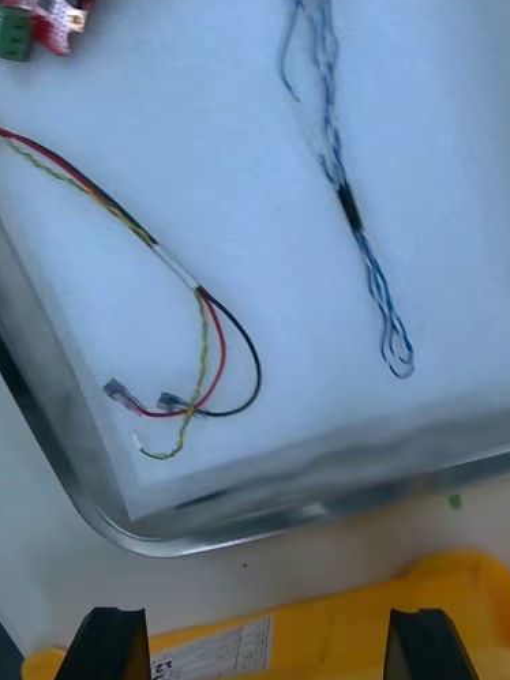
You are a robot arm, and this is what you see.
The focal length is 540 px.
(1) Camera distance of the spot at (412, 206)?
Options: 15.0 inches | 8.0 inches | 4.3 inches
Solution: 8.0 inches
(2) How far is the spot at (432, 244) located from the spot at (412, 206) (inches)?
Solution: 0.6 inches.
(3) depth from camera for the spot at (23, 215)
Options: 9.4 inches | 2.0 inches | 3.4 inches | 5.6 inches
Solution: 9.4 inches
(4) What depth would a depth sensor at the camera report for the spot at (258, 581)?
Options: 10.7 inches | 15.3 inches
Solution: 10.7 inches
